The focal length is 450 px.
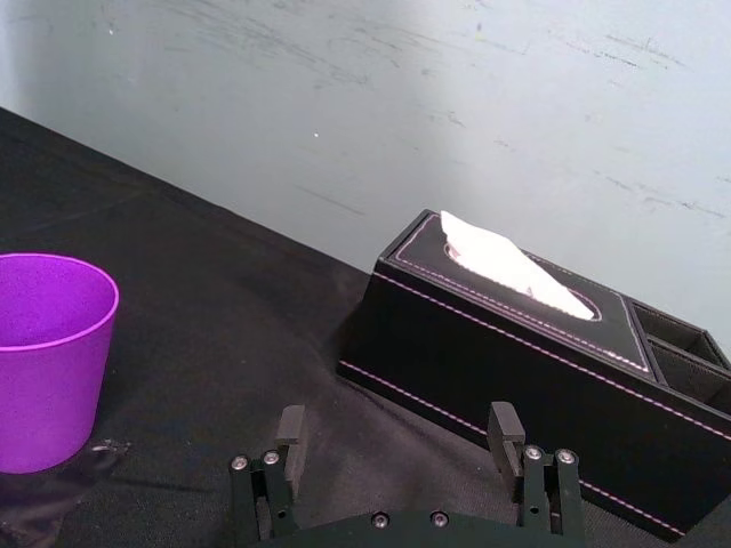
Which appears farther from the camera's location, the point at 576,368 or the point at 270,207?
the point at 270,207

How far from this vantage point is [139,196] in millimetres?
437

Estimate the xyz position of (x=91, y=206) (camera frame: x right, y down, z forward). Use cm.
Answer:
(-24.7, -6.7, 39.6)

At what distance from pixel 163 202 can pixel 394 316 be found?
0.291 meters

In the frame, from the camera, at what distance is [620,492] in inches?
10.66

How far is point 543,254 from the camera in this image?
63.6 cm

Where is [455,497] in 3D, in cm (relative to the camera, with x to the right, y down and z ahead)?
(4.8, 12.3, 25.3)

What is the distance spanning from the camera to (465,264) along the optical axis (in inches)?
11.67

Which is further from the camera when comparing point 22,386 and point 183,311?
point 183,311

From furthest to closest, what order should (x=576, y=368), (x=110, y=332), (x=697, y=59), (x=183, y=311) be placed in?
1. (x=697, y=59)
2. (x=183, y=311)
3. (x=576, y=368)
4. (x=110, y=332)

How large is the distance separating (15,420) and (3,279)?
64mm

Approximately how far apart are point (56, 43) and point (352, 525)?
0.978m

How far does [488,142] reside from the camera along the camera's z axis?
60.4 centimetres

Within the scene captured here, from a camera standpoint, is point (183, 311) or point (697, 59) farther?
point (697, 59)

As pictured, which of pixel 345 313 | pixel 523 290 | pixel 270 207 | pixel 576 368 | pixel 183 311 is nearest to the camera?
pixel 576 368

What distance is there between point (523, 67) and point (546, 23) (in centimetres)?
5.2

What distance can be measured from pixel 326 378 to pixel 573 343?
15.6 cm

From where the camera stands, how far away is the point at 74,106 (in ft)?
2.675

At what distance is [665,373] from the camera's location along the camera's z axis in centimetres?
32.9

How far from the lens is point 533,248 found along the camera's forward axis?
25.09 inches

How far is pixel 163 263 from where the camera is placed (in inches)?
14.09

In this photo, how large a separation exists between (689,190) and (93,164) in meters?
0.686

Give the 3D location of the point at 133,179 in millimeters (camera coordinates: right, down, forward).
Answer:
(-245, -105, 463)
